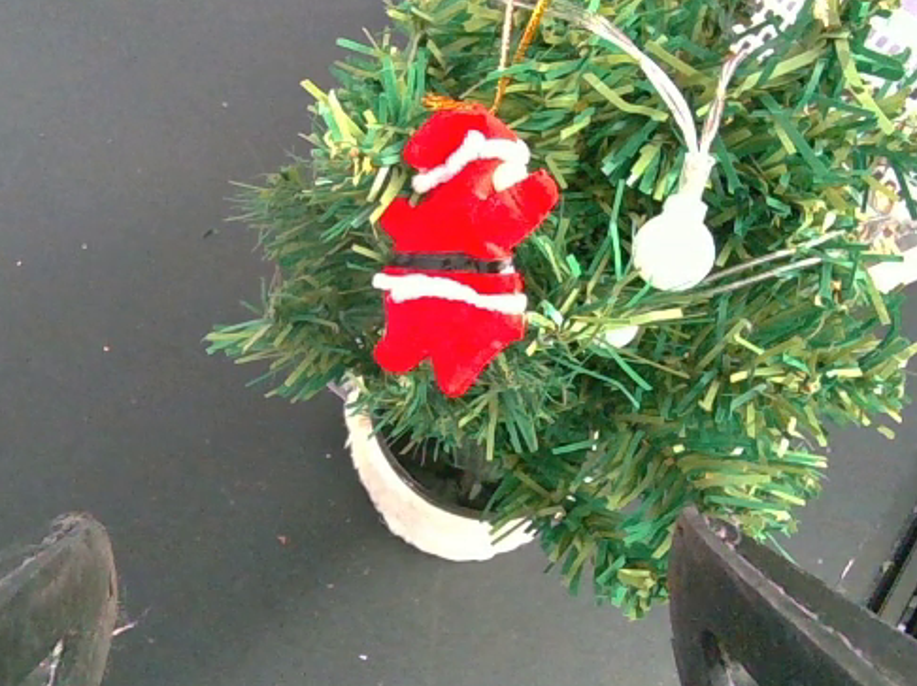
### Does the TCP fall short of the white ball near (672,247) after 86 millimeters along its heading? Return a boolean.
False

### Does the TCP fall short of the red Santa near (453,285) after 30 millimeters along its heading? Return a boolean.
True

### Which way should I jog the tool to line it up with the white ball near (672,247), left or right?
right

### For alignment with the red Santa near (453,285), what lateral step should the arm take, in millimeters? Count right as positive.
11

